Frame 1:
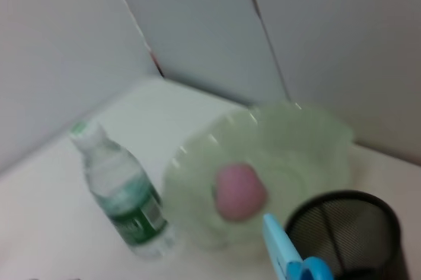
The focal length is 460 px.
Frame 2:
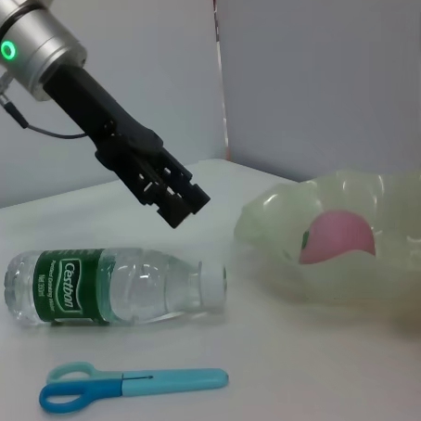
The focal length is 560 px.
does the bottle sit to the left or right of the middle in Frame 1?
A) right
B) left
B) left
